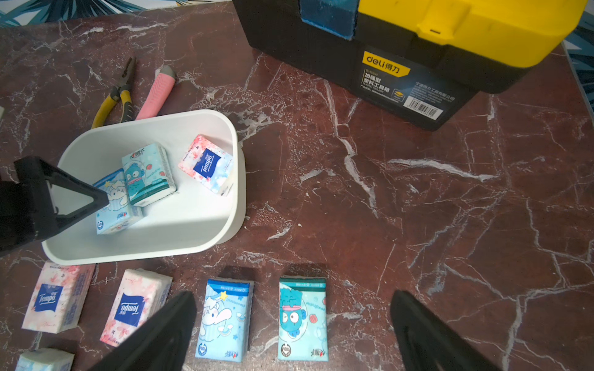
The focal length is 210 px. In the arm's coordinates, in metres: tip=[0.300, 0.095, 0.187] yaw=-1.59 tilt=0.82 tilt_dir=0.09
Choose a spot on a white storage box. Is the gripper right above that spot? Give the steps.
White storage box: pixel (237, 193)
Where the gripper would land: (308, 279)
Error right in the picture: about -0.075 m
Error up in the picture: about 0.083 m
Picture right, in the arm's axes = (cos(yaw), sin(yaw)) = (cos(-1.59), sin(-1.59)) = (-0.019, -1.000)
Picture up, in the arm's axes = (-sin(yaw), cos(yaw)) = (1.000, -0.019)
Move = error right * picture right + error up * picture up = -0.075 * (-0.019, -1.000) + 0.083 * (1.000, -0.019) = (0.084, 0.073) m
New position = tip + move = (0.300, 0.095) + (0.084, 0.073) = (0.384, 0.168) m
Length of the move = sqrt(0.084^2 + 0.073^2) = 0.111 m
Lined up (within 0.02 m)? 0.111 >= 0.02, so no
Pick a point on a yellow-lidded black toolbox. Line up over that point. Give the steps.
Yellow-lidded black toolbox: pixel (417, 47)
Where the gripper would land: (308, 279)
Error right in the picture: about 0.108 m
Error up in the picture: about 0.189 m
Picture right, in the arm's axes = (cos(yaw), sin(yaw)) = (cos(-1.59), sin(-1.59)) = (-0.019, -1.000)
Picture up, in the arm's axes = (-sin(yaw), cos(yaw)) = (1.000, -0.019)
Move = error right * picture right + error up * picture up = 0.108 * (-0.019, -1.000) + 0.189 * (1.000, -0.019) = (0.187, -0.112) m
New position = tip + move = (0.300, 0.095) + (0.187, -0.112) = (0.487, -0.017) m
Length of the move = sqrt(0.187^2 + (-0.112)^2) = 0.218 m
Lined up to begin with (within 0.02 m)? 0.218 >= 0.02, so no
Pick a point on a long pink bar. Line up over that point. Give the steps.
Long pink bar: pixel (158, 93)
Where the gripper would land: (308, 279)
Error right in the picture: about -0.249 m
Error up in the picture: about 0.265 m
Picture right, in the arm's axes = (cos(yaw), sin(yaw)) = (cos(-1.59), sin(-1.59)) = (-0.019, -1.000)
Picture up, in the arm's axes = (-sin(yaw), cos(yaw)) = (1.000, -0.019)
Move = error right * picture right + error up * picture up = -0.249 * (-0.019, -1.000) + 0.265 * (1.000, -0.019) = (0.270, 0.244) m
New position = tip + move = (0.300, 0.095) + (0.270, 0.244) = (0.570, 0.339) m
Length of the move = sqrt(0.270^2 + 0.244^2) = 0.364 m
Lined up to begin with (within 0.02 m)? 0.364 >= 0.02, so no
